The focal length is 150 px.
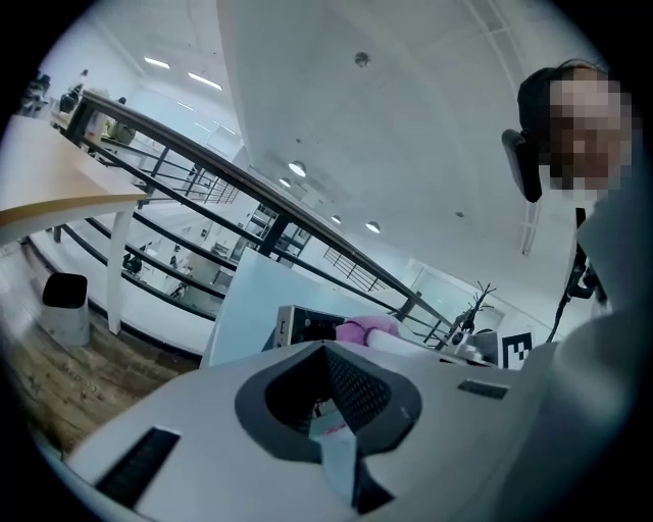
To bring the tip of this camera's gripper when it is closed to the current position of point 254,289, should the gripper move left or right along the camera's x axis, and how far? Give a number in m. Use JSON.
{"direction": "left", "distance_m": 0.195}

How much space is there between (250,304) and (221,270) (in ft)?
19.428

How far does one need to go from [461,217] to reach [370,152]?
2.582 metres

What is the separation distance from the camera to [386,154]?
283.3 cm

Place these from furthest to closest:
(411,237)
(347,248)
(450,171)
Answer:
(411,237), (450,171), (347,248)

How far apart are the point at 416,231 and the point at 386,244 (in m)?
1.610

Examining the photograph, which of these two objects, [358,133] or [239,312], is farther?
[358,133]

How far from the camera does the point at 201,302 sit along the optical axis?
11.898 ft

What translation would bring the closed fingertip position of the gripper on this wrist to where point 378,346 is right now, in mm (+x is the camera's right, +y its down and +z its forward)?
(46, 36, 35)

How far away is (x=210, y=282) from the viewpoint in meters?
4.614

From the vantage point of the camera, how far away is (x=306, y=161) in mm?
4286

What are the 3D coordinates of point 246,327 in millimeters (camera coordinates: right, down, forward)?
(-142, 118, 244)

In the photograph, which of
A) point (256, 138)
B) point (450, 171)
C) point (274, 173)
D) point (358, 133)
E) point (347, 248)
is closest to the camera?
point (347, 248)

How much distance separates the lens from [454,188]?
7.990ft

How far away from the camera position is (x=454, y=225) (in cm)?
314.0

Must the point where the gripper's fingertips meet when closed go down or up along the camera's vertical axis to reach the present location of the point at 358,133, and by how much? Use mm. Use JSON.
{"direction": "up", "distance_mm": 2776}

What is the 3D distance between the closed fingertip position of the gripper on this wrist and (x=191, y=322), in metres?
1.092

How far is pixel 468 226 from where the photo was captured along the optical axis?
2.834 meters

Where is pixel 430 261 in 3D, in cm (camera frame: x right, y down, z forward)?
(368.8, 1.1, 489.6)

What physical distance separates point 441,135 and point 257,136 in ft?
14.228

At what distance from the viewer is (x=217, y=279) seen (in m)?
4.822

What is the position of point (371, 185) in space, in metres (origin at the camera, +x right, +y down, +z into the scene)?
(1.245, -2.092, 3.886)

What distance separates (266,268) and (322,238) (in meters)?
0.361

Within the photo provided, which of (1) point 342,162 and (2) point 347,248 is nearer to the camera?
(2) point 347,248

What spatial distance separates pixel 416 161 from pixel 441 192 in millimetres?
861

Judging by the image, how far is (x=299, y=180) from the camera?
5.488 meters

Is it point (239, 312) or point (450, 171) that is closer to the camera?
point (239, 312)
